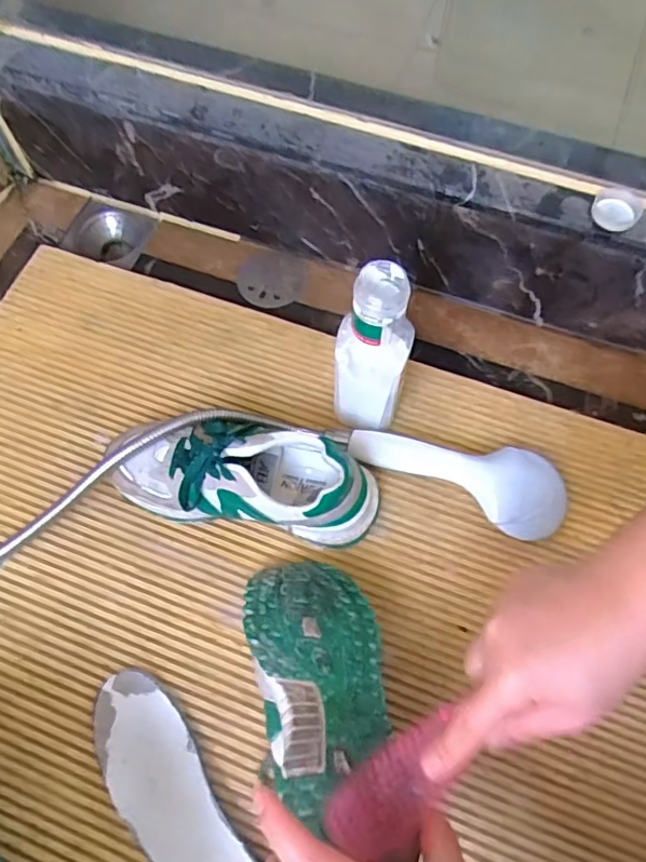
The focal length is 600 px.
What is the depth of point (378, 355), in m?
0.50
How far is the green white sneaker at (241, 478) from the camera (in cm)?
53.0
